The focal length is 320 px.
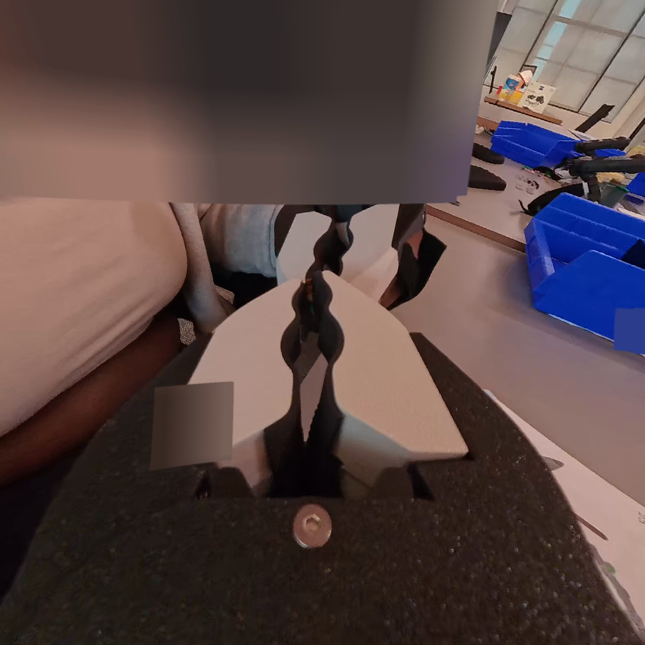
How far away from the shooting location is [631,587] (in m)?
0.224

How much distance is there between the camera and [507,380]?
1.105 ft

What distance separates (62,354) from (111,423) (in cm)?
17.1

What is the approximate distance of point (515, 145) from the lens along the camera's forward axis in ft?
3.725

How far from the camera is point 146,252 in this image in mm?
240

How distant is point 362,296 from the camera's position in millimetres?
112

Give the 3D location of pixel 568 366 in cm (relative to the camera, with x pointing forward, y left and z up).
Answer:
(37.7, -28.0, -4.9)

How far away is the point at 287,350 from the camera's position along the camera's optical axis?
0.094 meters

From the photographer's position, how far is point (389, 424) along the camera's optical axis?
2.77 inches

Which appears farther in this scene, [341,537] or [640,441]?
[640,441]

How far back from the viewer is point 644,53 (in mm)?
4643

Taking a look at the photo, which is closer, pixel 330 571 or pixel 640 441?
pixel 330 571

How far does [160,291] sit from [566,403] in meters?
0.401

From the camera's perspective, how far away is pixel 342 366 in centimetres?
8.4

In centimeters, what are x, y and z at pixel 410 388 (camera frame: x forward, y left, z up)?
(7.9, -2.1, -1.6)

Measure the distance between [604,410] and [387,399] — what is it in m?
0.385

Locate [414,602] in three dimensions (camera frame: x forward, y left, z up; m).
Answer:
(0.044, -0.012, -0.037)

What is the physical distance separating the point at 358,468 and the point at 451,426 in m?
0.023

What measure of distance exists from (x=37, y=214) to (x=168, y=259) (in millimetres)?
95

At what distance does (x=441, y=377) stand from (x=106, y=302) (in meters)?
0.223
